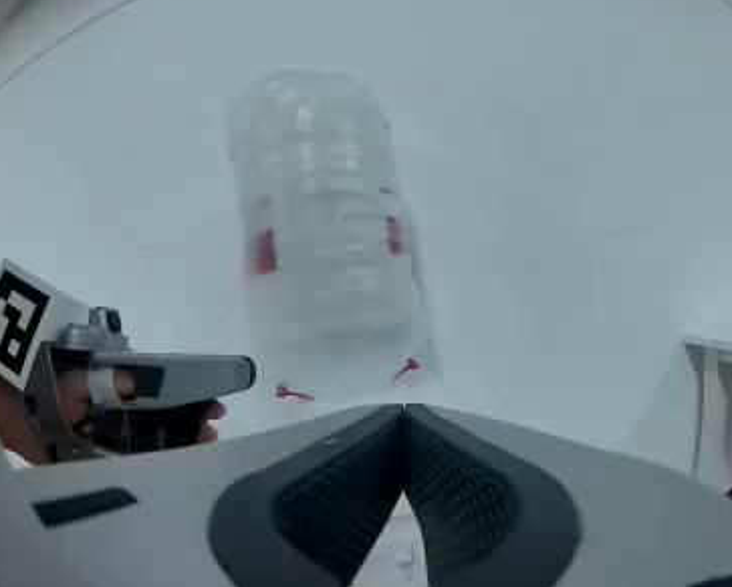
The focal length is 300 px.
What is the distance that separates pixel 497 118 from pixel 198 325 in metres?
0.883

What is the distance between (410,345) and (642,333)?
25.19 inches

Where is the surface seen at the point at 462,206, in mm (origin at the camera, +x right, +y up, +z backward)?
(215, 193, -634)

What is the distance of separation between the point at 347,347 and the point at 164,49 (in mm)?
1095

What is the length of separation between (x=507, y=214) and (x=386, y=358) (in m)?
0.437

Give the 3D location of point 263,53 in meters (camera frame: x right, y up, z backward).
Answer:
(-0.308, 0.649, -0.679)

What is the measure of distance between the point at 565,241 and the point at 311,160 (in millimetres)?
590

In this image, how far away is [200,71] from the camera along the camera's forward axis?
699 millimetres

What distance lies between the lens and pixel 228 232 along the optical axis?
68.7 cm

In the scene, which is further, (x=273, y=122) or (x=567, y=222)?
(x=567, y=222)

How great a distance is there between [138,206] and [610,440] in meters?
1.381

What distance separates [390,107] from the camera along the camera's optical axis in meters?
0.647

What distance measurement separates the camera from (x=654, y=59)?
1.819 ft

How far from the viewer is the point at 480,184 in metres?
0.628

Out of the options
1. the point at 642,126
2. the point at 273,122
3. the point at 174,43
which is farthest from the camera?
the point at 174,43

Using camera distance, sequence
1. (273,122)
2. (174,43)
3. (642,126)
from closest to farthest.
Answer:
(273,122), (642,126), (174,43)

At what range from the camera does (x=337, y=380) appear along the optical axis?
440mm

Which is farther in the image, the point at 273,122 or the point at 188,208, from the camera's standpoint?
the point at 188,208

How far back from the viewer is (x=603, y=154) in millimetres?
592

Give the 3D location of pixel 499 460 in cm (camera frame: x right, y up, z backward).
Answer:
(3.3, -4.4, -6.9)

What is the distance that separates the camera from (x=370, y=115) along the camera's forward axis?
432mm

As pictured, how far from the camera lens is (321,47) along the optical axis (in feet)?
2.174
